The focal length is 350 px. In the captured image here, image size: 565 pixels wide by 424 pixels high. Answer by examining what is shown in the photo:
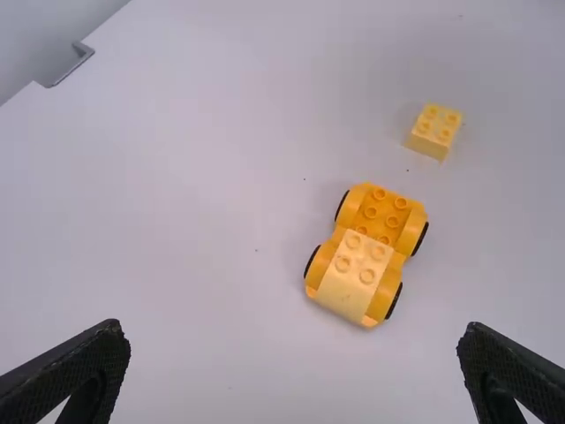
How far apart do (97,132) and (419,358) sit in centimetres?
33.6

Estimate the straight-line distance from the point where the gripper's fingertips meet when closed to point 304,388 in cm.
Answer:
14.7

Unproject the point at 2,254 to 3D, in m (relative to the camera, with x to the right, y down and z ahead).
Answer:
(-0.236, 0.032, 0.280)

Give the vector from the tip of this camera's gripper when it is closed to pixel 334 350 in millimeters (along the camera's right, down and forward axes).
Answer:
(29, 55, 134)

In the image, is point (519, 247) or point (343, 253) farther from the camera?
point (519, 247)

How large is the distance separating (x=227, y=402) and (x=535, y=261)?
233mm

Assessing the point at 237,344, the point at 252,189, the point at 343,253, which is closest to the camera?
the point at 343,253

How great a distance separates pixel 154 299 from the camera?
25.3 centimetres

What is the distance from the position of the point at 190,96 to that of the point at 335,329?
25.4 cm

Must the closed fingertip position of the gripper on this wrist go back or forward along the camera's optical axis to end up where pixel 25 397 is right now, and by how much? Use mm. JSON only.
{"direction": "back", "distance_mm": 34}

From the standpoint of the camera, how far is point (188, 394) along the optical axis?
0.23 m

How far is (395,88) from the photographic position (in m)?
0.32

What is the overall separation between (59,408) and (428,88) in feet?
1.25

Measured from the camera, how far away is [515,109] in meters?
0.30

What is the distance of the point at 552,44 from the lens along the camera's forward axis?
1.064ft

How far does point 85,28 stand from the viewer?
402mm

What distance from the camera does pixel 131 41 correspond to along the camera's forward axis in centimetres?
38.1

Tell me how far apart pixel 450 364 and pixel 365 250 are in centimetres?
9.3

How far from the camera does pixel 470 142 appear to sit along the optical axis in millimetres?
287

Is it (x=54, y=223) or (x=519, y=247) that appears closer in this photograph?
(x=519, y=247)

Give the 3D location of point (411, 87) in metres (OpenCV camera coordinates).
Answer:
(0.113, -0.119, 0.318)

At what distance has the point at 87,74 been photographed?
364 millimetres

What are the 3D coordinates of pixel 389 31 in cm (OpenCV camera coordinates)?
(10.2, -18.9, 35.1)

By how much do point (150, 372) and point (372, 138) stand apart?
0.25 m

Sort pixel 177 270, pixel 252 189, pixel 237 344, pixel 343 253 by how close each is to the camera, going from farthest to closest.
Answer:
pixel 252 189 → pixel 177 270 → pixel 237 344 → pixel 343 253

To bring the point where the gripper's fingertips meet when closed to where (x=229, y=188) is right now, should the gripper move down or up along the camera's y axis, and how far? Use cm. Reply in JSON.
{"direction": "up", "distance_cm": 5.7}
